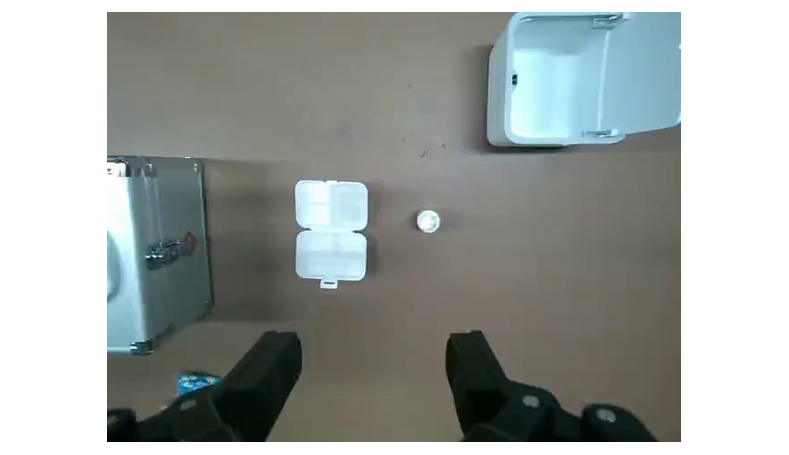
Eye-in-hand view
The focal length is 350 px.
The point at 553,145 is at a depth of 0.475 m.
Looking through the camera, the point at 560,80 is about 0.501 m away.
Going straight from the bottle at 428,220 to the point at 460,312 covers 0.176 m.
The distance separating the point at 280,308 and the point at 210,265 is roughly 0.134 m.
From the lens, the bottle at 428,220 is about 0.506 m away.
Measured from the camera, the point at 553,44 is 0.471 m away.
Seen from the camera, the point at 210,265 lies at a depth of 0.571 m.
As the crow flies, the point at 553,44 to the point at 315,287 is 0.505 m.
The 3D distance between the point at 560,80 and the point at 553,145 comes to 0.109 m.
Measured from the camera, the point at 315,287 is 0.574 m away.
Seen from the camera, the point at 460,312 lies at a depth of 0.575 m.
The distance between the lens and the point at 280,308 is 0.582 m.
